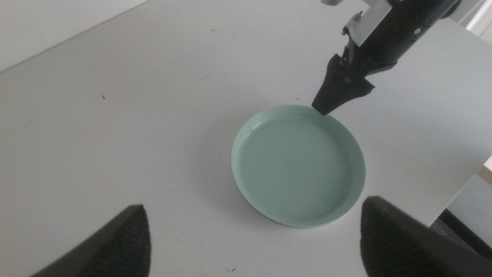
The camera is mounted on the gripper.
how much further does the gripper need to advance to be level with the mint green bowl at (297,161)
Estimated 14.2 inches.
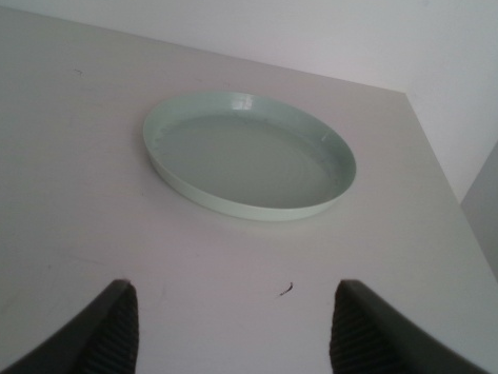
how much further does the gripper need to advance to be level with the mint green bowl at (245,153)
Estimated 12.3 inches.
